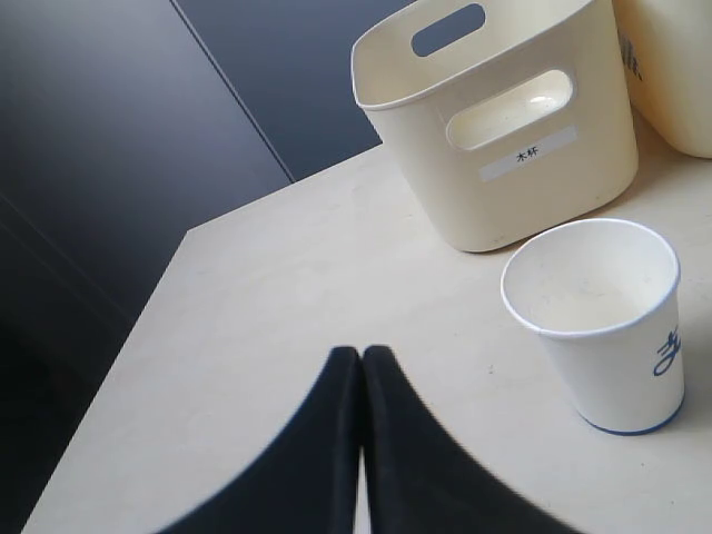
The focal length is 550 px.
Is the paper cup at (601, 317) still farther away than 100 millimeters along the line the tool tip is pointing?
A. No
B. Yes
B. Yes
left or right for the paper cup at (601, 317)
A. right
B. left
A. right
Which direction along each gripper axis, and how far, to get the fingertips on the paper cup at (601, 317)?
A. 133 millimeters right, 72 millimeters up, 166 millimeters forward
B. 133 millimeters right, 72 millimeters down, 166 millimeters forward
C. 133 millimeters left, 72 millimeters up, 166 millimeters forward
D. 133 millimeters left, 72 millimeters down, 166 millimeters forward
B. 133 millimeters right, 72 millimeters down, 166 millimeters forward
